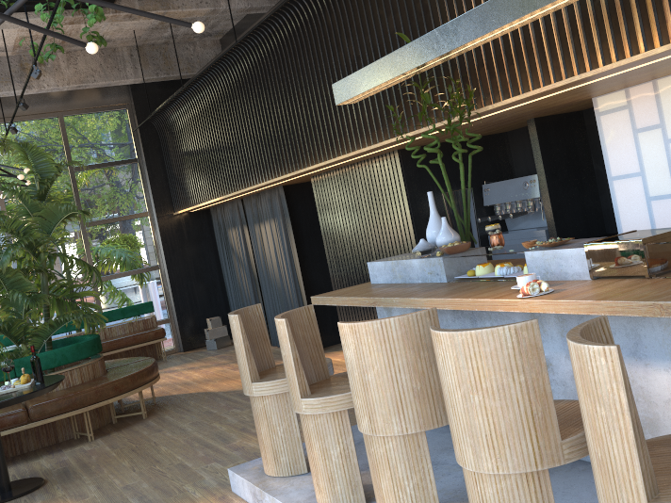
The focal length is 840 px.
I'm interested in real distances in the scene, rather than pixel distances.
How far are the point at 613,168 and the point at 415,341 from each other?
2.97 m

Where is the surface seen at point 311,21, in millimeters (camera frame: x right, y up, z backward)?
(-214, 2015, -7270)

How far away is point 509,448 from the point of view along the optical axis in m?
2.70

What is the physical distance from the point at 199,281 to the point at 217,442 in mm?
6311

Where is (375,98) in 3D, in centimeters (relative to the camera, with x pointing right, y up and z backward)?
(31, 120, -648)

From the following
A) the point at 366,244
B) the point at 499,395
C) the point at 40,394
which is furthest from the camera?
the point at 366,244

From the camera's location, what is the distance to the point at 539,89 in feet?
15.3

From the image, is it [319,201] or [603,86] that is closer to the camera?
[603,86]

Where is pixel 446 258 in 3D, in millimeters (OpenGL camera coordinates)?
(648, -41, -4867)

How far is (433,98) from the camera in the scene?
226 inches

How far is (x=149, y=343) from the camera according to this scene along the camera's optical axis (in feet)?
39.8

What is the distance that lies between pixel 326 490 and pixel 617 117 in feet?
10.4

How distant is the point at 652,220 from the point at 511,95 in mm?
1373

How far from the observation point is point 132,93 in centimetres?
1258

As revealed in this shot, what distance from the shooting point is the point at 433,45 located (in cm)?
453

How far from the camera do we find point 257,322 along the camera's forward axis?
209 inches

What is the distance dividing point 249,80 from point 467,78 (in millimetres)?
4023

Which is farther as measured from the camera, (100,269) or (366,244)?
(100,269)

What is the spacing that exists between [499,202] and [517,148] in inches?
29.4

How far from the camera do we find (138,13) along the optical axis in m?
4.14

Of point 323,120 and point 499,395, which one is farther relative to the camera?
point 323,120

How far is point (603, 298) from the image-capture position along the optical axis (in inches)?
125

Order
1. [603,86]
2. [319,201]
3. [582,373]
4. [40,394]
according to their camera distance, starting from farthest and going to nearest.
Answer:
[319,201], [40,394], [603,86], [582,373]
